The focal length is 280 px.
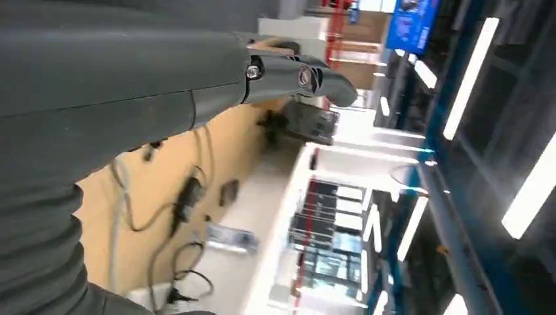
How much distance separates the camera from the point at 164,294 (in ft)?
1.933

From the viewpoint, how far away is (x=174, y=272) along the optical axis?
2.034 feet

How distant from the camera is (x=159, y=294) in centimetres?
56.8

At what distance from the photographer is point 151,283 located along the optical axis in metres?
0.540

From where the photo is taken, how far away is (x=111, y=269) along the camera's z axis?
0.444 metres

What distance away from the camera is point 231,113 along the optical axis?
2.964ft

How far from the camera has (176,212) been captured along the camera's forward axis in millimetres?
621
